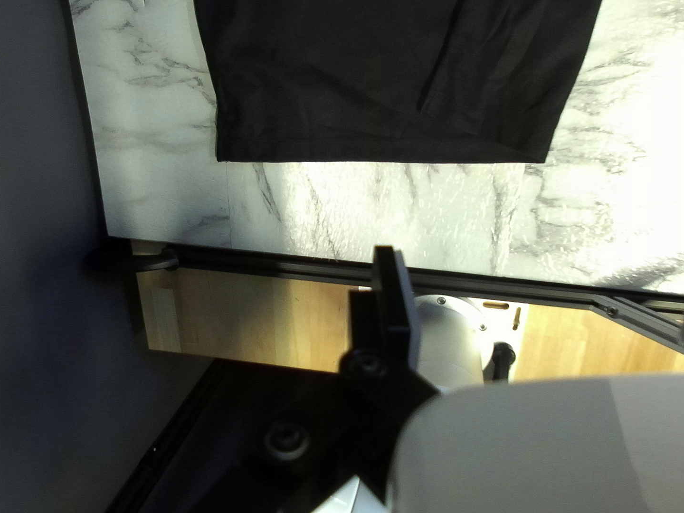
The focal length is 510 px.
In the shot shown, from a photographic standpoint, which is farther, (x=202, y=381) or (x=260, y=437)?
(x=202, y=381)

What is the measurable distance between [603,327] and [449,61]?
1.069 feet

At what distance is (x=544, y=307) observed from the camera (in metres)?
0.562

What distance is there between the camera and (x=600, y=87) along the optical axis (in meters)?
0.466

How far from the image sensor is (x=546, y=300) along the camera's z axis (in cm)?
54.4

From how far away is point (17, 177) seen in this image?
1.627ft

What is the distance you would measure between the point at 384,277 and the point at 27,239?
1.679 ft

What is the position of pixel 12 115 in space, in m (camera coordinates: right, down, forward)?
(-0.313, -0.134, 0.484)

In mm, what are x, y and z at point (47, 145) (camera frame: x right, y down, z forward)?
(-306, -115, 528)

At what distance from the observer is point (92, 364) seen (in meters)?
0.629

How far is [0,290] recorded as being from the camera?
487 mm

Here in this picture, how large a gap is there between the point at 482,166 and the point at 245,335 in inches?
14.01

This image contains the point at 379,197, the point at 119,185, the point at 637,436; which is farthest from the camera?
the point at 119,185

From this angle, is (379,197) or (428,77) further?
(379,197)

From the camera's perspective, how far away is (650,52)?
44.9 cm

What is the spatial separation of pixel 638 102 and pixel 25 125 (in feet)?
1.885

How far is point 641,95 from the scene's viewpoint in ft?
1.518
